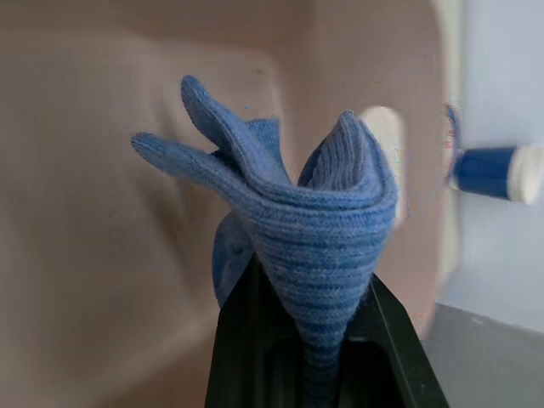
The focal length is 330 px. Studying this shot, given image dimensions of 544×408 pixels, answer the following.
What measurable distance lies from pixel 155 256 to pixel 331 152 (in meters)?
0.11

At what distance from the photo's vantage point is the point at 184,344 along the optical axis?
0.566 feet

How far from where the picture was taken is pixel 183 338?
0.17 meters

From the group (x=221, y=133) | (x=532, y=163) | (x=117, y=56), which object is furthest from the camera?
(x=532, y=163)

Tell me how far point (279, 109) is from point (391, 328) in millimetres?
158

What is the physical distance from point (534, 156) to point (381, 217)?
1.571ft

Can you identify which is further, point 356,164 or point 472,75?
point 472,75

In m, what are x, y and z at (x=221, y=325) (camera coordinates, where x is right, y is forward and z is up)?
(-0.009, 0.062, -0.023)

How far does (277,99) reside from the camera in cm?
19.4

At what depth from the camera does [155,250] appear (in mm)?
155

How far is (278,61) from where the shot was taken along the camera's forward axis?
18.4 centimetres

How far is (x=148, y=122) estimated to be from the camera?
0.479 ft

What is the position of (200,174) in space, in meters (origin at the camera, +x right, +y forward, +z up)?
(-0.016, 0.074, 0.006)

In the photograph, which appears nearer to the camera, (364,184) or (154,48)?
(364,184)

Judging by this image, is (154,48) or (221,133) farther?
(154,48)

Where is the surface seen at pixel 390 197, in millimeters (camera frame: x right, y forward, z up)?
(21, 59, 1)

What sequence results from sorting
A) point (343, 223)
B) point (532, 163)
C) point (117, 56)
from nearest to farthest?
point (343, 223), point (117, 56), point (532, 163)

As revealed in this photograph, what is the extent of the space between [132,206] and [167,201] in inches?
0.64

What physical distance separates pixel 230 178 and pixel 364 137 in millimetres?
32

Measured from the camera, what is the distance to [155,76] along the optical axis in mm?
145

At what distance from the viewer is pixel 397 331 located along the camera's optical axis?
0.06m

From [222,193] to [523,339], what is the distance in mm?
613

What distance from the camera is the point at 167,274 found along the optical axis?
16.1 cm
